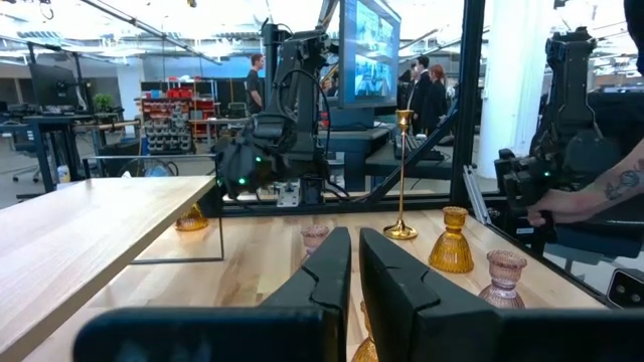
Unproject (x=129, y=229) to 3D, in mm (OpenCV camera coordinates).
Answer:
(-198, 46, 327)

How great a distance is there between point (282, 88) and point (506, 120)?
124.10 inches

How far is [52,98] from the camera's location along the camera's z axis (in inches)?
130.36

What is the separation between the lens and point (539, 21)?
2.83 m

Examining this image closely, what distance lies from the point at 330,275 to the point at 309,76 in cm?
62.1

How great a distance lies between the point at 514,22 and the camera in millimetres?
2923

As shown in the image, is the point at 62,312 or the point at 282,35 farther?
the point at 282,35

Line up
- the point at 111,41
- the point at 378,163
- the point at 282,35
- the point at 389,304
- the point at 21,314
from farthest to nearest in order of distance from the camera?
the point at 111,41 > the point at 378,163 > the point at 282,35 > the point at 21,314 > the point at 389,304

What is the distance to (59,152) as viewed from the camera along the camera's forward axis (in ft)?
10.68

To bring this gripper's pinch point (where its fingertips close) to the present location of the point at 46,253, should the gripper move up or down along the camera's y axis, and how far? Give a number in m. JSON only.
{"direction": "down", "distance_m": 0.041}

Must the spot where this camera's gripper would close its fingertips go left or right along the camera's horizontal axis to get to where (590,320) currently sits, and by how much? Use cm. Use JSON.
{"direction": "right", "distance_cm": 1.9}

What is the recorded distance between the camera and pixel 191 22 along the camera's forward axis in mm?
4050

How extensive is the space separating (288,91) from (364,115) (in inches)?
27.32

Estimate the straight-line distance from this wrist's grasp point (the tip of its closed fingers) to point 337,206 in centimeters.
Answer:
70.0

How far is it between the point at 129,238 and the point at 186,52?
454.3 centimetres

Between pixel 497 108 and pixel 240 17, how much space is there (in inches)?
125.12

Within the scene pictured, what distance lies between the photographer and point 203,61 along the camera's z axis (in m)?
4.25

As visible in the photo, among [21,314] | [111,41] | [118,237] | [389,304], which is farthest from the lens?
[111,41]

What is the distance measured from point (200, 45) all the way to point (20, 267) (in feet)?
14.88

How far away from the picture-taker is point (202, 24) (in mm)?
4065

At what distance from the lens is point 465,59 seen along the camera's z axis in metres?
0.71

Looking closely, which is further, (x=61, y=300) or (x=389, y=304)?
(x=61, y=300)

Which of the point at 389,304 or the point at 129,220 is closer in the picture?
the point at 389,304

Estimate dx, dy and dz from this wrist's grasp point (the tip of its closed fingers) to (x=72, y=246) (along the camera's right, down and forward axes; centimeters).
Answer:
(-23.7, 3.7, 18.1)

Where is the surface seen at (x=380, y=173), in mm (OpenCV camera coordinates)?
(182, -35, 1061)

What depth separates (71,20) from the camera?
3.91 meters

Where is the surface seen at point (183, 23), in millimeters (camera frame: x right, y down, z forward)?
(-1771, -2014, 4051)
